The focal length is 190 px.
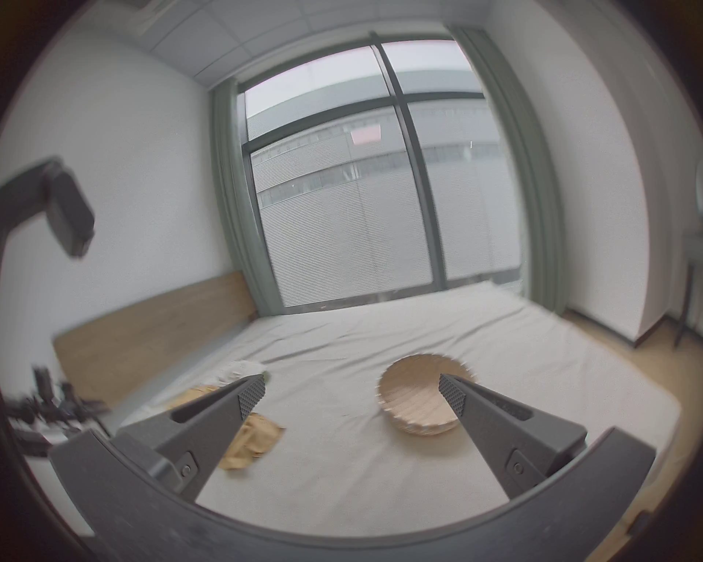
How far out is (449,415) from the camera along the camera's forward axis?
39.2cm

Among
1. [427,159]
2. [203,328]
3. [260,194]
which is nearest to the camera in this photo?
[203,328]

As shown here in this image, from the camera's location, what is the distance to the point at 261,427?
1.497ft

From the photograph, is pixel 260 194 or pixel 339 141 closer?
pixel 339 141

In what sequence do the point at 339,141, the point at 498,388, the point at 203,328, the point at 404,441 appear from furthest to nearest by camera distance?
the point at 339,141 → the point at 203,328 → the point at 498,388 → the point at 404,441

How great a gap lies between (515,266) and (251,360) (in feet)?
6.398

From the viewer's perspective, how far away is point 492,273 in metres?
1.270

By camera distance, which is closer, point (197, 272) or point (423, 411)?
point (423, 411)

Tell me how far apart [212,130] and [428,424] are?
253.0 centimetres

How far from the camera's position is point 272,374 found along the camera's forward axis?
76.1 centimetres

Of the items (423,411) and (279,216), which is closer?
(423,411)

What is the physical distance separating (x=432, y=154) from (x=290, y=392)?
1.686 metres

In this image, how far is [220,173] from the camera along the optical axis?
1.340 meters

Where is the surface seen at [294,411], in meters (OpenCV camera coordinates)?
(-0.188, 0.433, 0.544)

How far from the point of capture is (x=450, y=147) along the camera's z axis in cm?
114.2

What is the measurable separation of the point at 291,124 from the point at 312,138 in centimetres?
24.4

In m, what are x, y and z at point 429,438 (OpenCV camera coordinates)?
(0.188, 0.373, 0.350)

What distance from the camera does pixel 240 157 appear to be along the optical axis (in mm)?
1329

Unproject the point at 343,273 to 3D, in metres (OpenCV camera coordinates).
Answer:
(-0.057, -0.069, 1.559)

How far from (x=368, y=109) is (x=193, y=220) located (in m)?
1.657

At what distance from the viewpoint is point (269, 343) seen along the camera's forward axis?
107.9cm

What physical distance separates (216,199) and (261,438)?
1844 millimetres

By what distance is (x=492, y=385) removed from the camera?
0.430 m
